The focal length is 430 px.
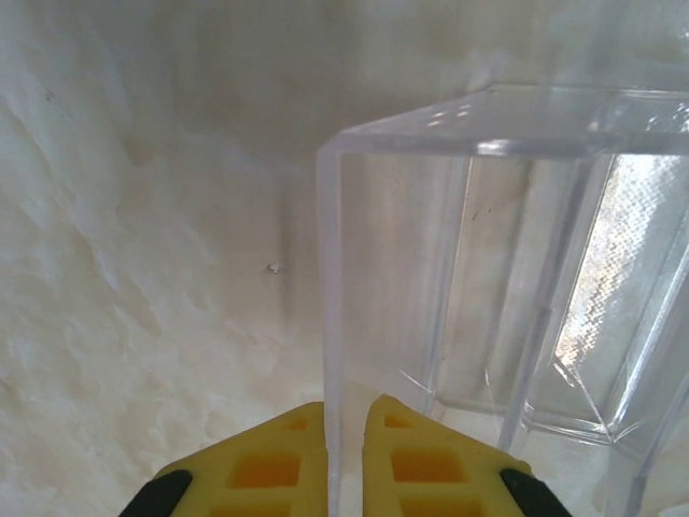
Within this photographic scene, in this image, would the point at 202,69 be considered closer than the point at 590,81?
No

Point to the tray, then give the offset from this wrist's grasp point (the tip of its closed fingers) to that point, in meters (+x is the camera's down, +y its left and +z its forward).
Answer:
(484, 270), offset (-0.033, -0.040, 0.030)

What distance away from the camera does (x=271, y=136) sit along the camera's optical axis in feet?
0.396

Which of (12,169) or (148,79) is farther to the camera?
(12,169)

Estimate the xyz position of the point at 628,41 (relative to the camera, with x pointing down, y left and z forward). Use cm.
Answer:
(-4.8, -6.2, 9.1)

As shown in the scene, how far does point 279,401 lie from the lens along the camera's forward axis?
6.69 inches

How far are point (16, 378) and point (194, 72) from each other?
189 millimetres

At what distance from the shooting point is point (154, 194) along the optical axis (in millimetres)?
140

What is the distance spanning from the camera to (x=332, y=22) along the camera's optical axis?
0.104 m

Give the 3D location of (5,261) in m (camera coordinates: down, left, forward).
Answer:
(-0.001, 0.140, 0.173)

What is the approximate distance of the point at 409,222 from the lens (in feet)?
0.401

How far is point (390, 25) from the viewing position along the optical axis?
101 millimetres

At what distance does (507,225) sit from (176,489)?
98mm

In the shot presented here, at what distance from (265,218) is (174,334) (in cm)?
6.9

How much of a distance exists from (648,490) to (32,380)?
0.267 metres

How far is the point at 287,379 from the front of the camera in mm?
163

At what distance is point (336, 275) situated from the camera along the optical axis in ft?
0.447
